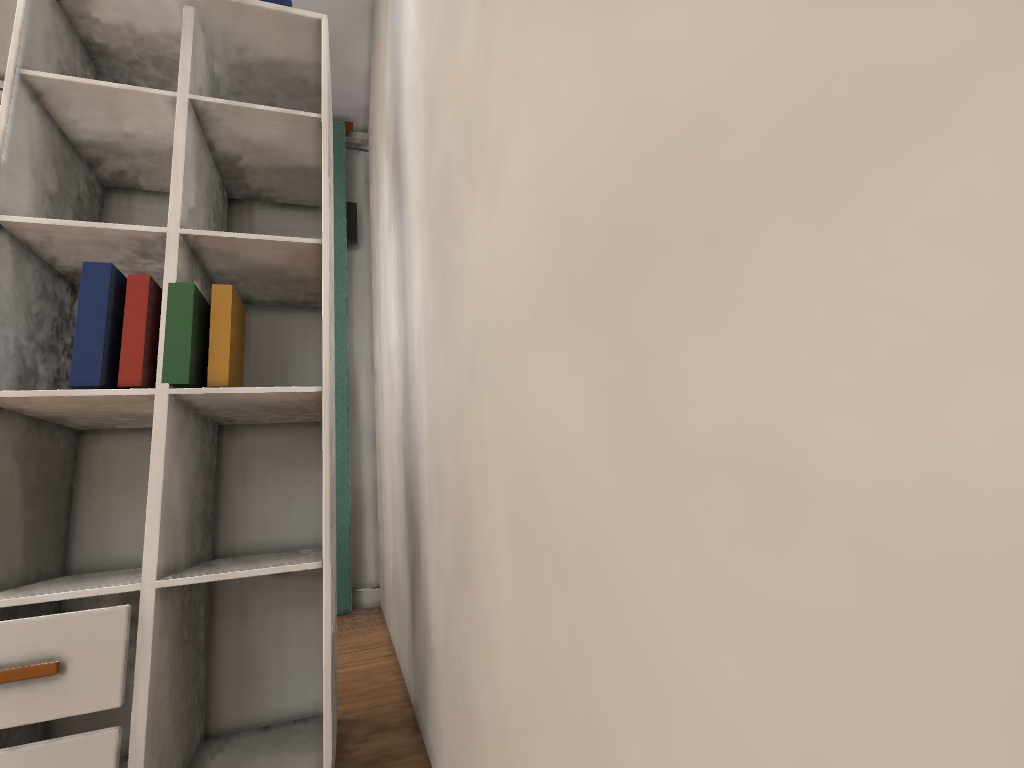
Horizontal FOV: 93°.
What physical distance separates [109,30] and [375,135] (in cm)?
141.3

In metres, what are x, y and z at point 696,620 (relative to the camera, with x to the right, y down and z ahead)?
(0.086, 0.110, 0.228)

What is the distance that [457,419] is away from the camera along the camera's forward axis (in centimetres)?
72.2

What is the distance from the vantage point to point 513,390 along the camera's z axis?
0.475 m

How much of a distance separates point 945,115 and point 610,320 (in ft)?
0.590

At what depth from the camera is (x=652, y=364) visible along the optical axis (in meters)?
0.258

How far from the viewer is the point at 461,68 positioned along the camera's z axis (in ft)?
2.189

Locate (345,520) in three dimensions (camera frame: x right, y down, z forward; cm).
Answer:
(-88.3, 72.4, 259.1)

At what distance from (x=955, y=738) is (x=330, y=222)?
53.61 inches

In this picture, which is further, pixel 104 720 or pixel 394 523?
pixel 394 523

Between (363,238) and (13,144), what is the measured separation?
2218mm

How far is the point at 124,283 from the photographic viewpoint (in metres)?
1.049

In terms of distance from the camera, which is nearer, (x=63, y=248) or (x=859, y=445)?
(x=859, y=445)

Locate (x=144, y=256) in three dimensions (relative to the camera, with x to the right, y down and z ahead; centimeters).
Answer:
(-83.9, -29.1, 111.5)

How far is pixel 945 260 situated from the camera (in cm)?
13.1

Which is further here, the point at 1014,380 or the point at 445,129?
the point at 445,129

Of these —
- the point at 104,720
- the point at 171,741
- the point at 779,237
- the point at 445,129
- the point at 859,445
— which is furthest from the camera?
the point at 104,720

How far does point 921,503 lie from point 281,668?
148.1cm

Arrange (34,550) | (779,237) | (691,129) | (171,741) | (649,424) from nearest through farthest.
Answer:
(779,237) → (691,129) → (649,424) → (171,741) → (34,550)

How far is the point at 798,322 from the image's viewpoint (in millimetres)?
174

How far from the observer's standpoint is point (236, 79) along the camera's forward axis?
1.408 meters

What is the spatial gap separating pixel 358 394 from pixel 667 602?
9.390 ft

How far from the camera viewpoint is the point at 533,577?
430mm
